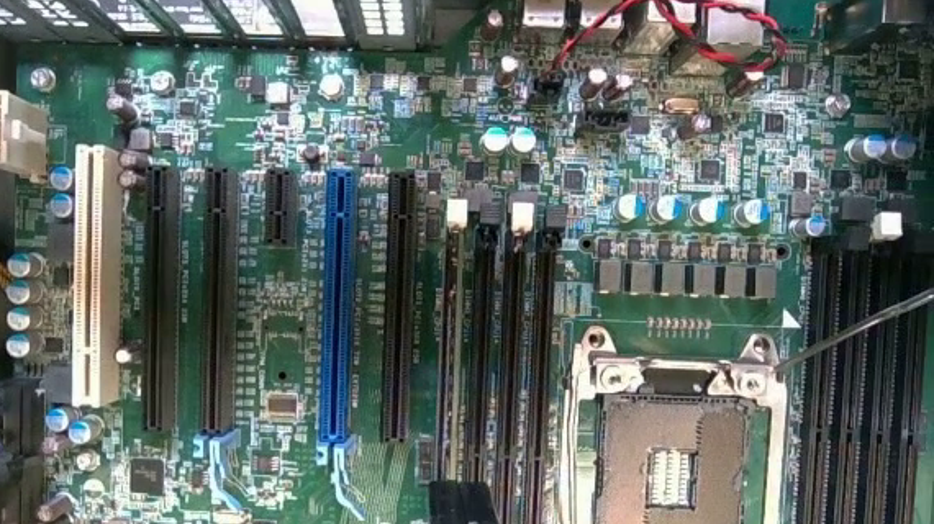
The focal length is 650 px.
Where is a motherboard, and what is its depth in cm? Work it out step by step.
Position in the image: (331, 282)
Edge pixels: (11, 325), (865, 308)
Size in the image = √((865 − 11)² + (325 − 308)²) = 854 px
True size ≈ 28.8 cm
Distance = focal length × true size / size in the image = 650 × 28.8 / 854 = 21.9 cm
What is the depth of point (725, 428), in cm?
21.9
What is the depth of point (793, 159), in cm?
21.7
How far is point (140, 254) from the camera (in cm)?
22.3
